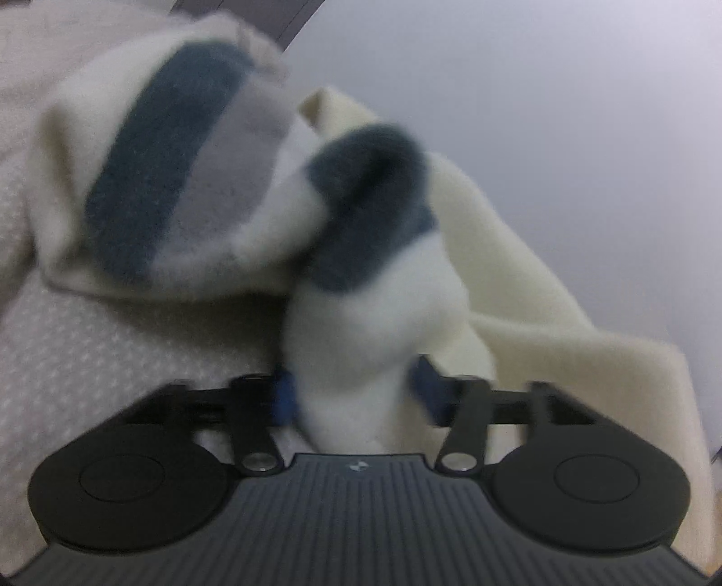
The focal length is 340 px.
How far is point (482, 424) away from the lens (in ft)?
0.254

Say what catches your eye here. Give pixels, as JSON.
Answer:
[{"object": "bed", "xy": [89, 361]}, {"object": "big fluffy cream sweater", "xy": [518, 288]}]

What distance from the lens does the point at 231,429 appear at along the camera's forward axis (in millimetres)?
72

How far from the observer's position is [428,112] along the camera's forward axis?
0.848 m

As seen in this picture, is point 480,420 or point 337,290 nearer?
point 480,420

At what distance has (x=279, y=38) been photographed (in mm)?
931

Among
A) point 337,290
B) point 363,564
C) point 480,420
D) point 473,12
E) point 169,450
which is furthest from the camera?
point 473,12

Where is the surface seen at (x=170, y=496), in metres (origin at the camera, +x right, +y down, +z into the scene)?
(-0.035, 0.037, 0.044)

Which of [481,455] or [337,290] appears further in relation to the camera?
[337,290]

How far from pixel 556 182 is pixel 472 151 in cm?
25.0

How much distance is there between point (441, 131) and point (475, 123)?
10.0cm

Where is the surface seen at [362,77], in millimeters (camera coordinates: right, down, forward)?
(-5, -649, 880)

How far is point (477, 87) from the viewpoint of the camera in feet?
2.567

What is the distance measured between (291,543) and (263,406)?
0.051 metres

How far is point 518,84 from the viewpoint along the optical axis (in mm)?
740

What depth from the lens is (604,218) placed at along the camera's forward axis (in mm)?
745

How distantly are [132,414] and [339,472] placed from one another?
0.200 ft

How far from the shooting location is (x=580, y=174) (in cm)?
74.2
